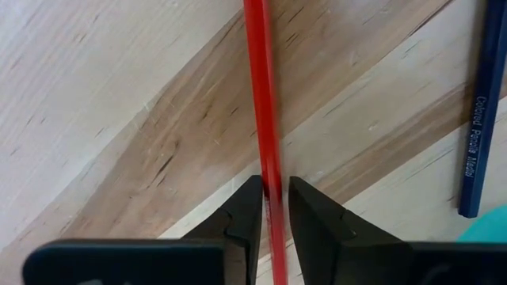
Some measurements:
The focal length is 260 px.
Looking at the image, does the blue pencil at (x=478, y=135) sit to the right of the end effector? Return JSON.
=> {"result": true}
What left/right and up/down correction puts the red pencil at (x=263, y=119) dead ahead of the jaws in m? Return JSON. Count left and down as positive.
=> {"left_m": 0.007, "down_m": -0.032}
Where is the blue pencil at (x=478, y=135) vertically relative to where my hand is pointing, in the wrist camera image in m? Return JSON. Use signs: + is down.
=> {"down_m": -0.025}
